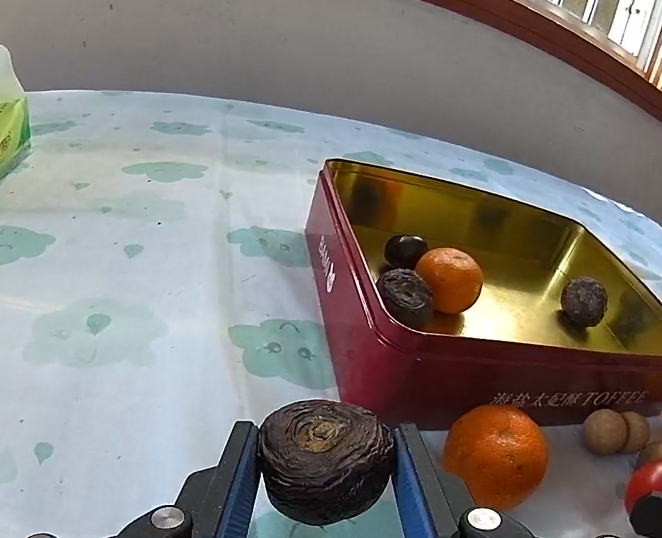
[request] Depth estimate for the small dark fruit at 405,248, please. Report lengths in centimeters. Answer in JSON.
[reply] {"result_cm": 27.2}
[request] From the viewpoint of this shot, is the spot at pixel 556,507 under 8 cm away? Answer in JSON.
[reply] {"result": false}
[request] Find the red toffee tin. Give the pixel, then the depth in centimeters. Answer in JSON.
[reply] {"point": [500, 379], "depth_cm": 16.5}
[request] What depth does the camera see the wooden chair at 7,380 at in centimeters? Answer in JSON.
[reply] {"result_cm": null}
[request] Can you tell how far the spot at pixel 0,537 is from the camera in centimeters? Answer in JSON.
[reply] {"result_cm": 8.9}
